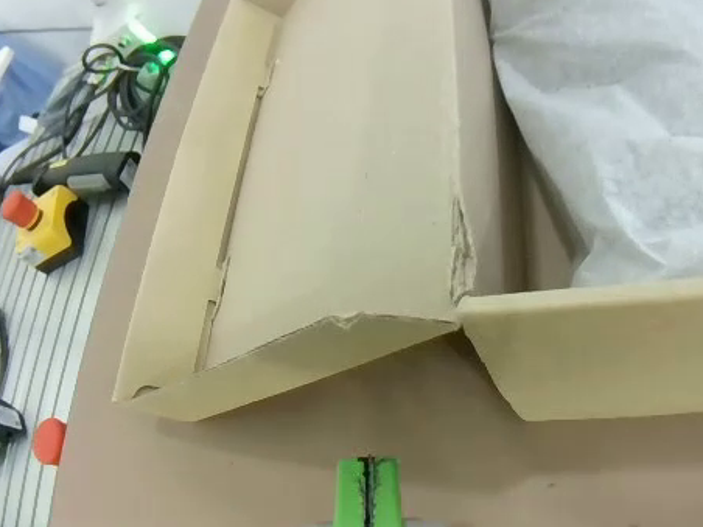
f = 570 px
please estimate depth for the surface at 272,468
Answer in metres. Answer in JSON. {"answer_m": 0.251}
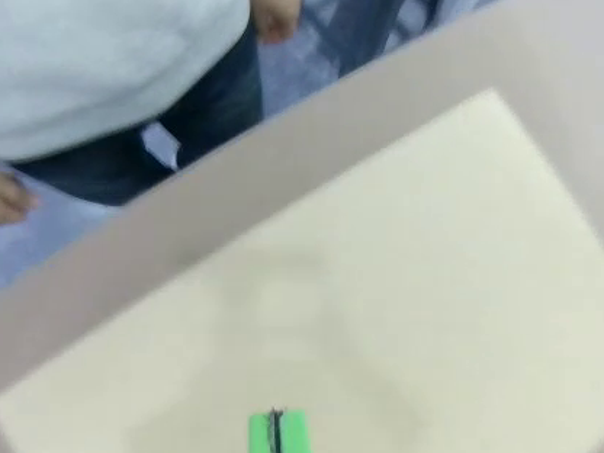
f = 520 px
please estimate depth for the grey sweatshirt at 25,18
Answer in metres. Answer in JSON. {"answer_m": 0.280}
